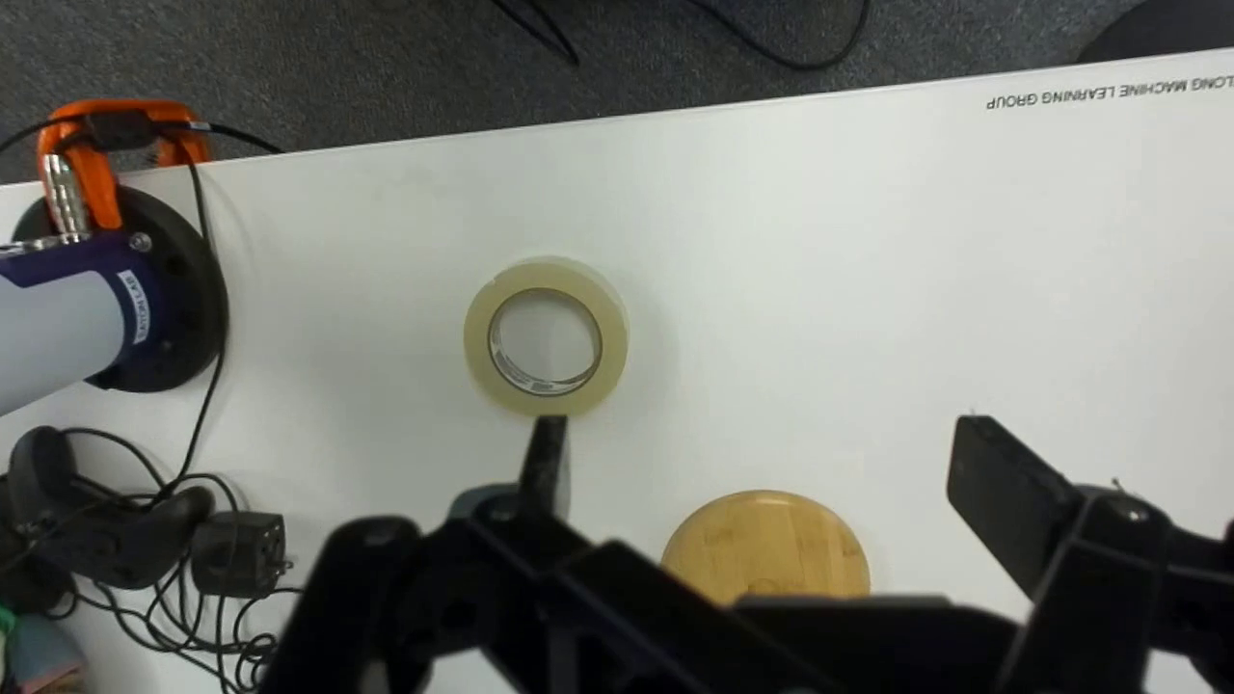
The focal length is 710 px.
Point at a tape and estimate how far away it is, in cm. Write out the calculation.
Position in the image: (524, 393)
Opposite edges: (464, 338), (627, 334)
Size in pixels = √((627 − 464)² + (338 − 334)²) = 163 px
Real size ≈ 11.7 cm
Distance = focal length × real size / size in pixels = 710 × 11.7 / 163 = 51.0 cm
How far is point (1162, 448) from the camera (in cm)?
51.0
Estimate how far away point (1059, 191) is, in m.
0.453
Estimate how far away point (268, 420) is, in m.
0.568
